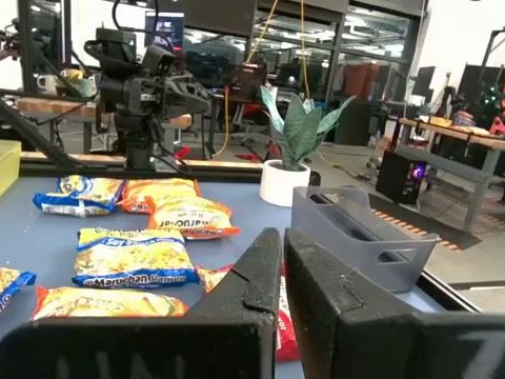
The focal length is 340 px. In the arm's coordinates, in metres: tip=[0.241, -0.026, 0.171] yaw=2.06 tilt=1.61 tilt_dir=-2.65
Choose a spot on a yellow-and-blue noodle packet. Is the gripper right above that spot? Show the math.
Yellow-and-blue noodle packet: pixel (137, 259)
Where the gripper would land: below the image
Error right in the image ≈ -0.119 m
Error up in the image ≈ 0.240 m
Image right, in the arm's axes = (cos(yaw), sin(yaw)) = (cos(2.06), sin(2.06)) = (-0.470, 0.883)
Image up, in the arm's axes = (-sin(yaw), cos(yaw)) = (-0.883, -0.470)
Move = error right × image right + error up × image up = -0.119 × (-0.470, 0.883) + 0.240 × (-0.883, -0.470) = (-0.156, -0.218) m
Goal = tip + move = (0.241, -0.026) + (-0.156, -0.218) = (0.085, -0.244) m
Distance to move = √((-0.156)² + (-0.218)²) = 0.268 m
Lined up (within 0.02 m)? 0.268 ≥ 0.02, so no
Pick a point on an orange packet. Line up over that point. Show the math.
Orange packet: pixel (190, 215)
Where the gripper would land: below the image
Error right in the image ≈ -0.078 m
Error up in the image ≈ 0.342 m
Image right, in the arm's axes = (cos(yaw), sin(yaw)) = (cos(2.06), sin(2.06)) = (-0.470, 0.883)
Image up, in the arm's axes = (-sin(yaw), cos(yaw)) = (-0.883, -0.470)
Move = error right × image right + error up × image up = -0.078 × (-0.470, 0.883) + 0.342 × (-0.883, -0.470) = (-0.265, -0.230) m
Goal = tip + move = (0.241, -0.026) + (-0.265, -0.230) = (-0.024, -0.256) m
Distance to move = √((-0.265)² + (-0.230)²) = 0.351 m
Lined up already (within 0.02 m)? 0.351 ≥ 0.02, so no
